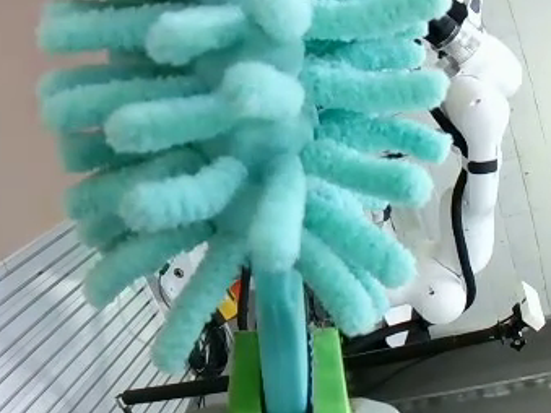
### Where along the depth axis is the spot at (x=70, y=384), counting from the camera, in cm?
88.4 cm

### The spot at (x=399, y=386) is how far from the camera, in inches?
154.8 in

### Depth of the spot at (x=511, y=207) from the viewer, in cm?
388.8 cm

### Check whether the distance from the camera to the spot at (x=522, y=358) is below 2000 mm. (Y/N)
N

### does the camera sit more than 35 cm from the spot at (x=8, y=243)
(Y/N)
Y

